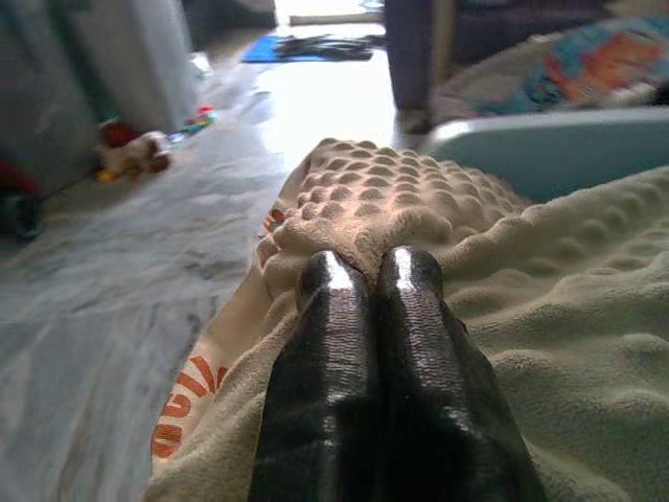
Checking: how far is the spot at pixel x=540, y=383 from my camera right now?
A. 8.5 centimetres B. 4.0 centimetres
A
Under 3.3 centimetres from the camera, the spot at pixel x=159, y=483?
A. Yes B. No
B
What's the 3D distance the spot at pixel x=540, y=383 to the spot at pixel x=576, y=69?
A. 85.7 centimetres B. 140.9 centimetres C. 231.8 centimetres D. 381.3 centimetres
B
